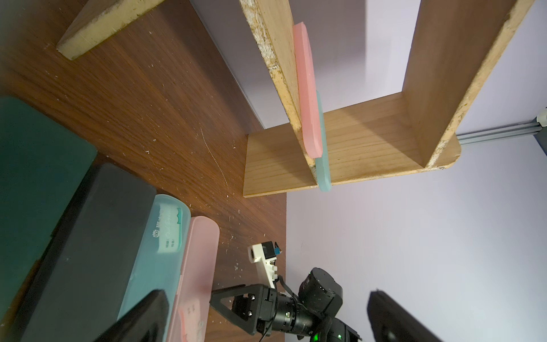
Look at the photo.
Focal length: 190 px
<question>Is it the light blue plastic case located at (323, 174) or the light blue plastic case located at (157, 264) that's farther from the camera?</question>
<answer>the light blue plastic case located at (323, 174)</answer>
